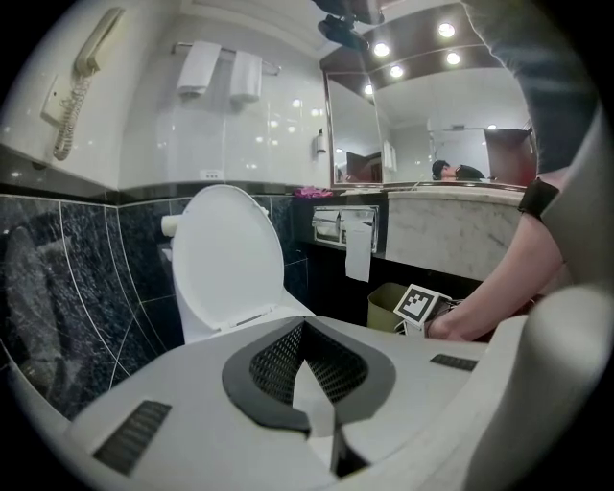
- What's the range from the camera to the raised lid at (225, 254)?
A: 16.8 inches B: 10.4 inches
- A: 16.8 inches
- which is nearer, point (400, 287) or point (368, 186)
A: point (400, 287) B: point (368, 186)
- A: point (400, 287)
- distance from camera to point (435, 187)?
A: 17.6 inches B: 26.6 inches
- B: 26.6 inches
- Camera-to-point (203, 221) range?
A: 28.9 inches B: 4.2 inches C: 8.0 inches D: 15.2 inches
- D: 15.2 inches
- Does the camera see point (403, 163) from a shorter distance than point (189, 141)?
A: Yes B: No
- B: No
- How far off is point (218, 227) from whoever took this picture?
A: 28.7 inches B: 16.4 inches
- B: 16.4 inches
